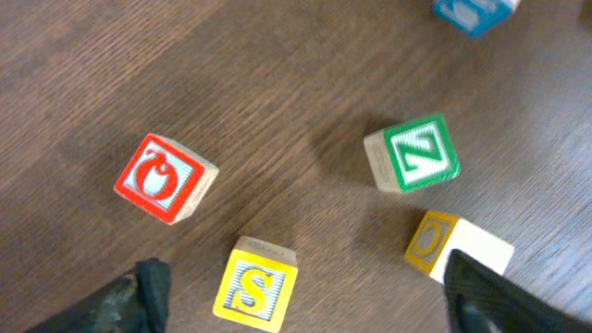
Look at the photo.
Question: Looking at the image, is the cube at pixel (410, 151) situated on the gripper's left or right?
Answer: right

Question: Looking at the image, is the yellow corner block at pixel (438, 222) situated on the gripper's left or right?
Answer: right

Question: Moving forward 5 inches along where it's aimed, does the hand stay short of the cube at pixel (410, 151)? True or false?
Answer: False

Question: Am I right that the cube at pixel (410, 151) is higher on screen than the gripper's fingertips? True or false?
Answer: True

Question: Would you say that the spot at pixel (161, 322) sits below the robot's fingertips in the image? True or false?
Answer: True

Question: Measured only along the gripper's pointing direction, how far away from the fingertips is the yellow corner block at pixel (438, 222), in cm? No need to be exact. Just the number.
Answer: 5

